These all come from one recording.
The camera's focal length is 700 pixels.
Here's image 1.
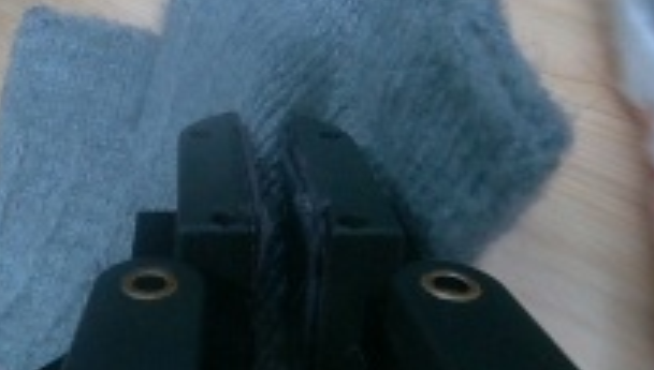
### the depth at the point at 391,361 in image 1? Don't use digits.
Eight centimetres

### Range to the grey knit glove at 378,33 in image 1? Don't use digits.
Fifteen centimetres

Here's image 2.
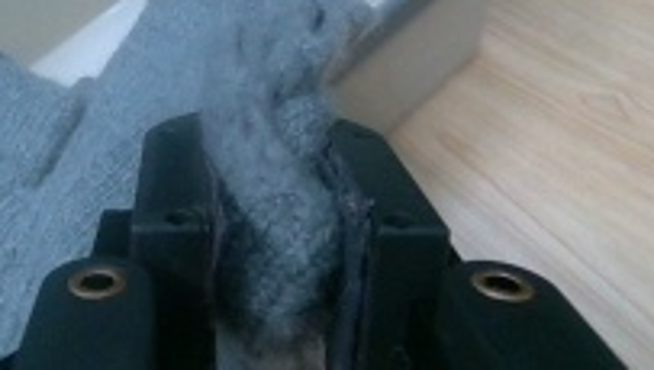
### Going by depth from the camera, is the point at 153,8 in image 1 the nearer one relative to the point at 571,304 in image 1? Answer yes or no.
No

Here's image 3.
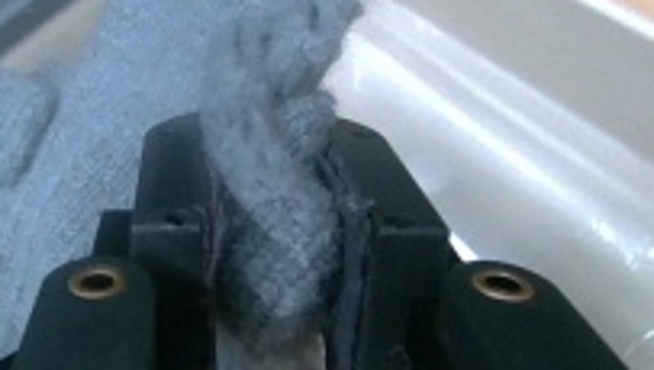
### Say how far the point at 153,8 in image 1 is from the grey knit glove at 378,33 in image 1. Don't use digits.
Thirteen centimetres

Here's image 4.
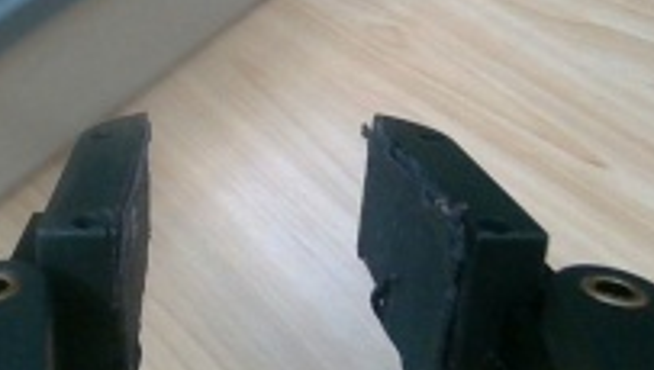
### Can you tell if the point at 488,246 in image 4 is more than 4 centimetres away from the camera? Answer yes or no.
Yes

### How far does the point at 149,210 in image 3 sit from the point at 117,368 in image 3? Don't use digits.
Two centimetres

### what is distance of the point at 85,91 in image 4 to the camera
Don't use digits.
Twenty-seven centimetres

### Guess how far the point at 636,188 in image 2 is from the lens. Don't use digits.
Thirty centimetres

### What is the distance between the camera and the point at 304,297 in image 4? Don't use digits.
Twenty-five centimetres

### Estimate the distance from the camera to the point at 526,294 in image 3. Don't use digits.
Eight centimetres

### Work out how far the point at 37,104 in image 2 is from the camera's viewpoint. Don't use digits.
Fifteen centimetres

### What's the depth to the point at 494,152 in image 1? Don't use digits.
Twelve centimetres

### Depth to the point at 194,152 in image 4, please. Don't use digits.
Twenty-nine centimetres

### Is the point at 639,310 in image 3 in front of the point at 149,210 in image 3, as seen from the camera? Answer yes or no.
No

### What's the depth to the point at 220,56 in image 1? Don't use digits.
Fifteen centimetres

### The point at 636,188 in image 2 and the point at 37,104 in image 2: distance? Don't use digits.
Twenty-four centimetres

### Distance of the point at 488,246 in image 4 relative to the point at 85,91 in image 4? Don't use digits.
Twenty-two centimetres

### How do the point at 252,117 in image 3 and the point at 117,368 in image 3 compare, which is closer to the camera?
The point at 117,368 in image 3

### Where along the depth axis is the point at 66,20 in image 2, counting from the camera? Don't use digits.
Thirty-six centimetres

